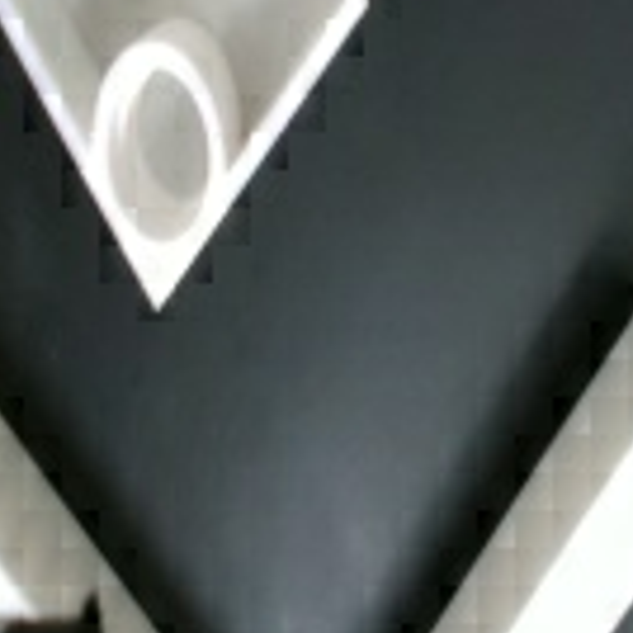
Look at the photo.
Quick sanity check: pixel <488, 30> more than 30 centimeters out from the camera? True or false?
false
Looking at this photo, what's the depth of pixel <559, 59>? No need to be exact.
That's 20 centimeters.
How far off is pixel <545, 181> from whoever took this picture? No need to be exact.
It's about 21 centimeters away.
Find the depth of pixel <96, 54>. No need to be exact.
21 centimeters.
